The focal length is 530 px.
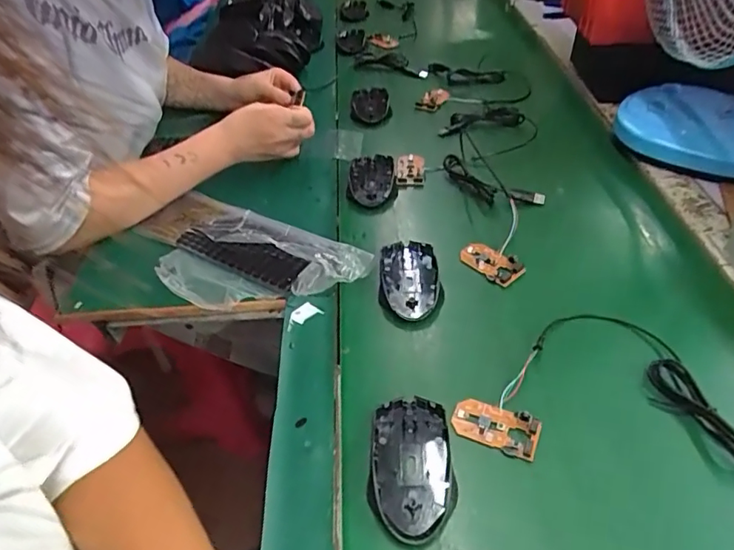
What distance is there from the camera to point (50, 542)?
338 millimetres

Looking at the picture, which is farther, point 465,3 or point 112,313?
point 465,3

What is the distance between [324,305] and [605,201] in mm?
385

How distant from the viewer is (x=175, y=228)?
64.7cm

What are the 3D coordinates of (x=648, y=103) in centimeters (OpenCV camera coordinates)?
(39.9, -24.4, 75.0)

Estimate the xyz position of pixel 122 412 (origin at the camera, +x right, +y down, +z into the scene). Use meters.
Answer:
(-0.176, 0.099, 0.381)

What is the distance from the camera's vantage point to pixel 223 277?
57.4cm

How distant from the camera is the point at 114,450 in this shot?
0.372 m

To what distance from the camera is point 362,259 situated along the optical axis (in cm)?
57.3

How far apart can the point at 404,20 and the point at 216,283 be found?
87.3 cm

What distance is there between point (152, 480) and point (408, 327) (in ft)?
0.863

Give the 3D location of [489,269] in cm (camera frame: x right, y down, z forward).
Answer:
(13.3, -0.6, 57.4)

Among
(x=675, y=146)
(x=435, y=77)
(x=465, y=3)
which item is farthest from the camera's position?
(x=465, y=3)

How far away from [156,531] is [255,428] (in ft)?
3.001

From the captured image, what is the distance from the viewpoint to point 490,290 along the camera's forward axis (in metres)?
0.554

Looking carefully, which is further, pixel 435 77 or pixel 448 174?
pixel 435 77

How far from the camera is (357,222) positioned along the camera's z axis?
0.658 meters

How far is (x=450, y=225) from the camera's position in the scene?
0.651 meters

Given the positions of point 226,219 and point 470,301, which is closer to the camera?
point 470,301

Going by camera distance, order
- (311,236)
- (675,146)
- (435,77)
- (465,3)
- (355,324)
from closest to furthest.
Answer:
(355,324) → (311,236) → (675,146) → (435,77) → (465,3)

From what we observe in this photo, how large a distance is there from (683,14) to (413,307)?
0.551 m

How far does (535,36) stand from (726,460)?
2.791ft

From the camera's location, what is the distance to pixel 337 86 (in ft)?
3.042
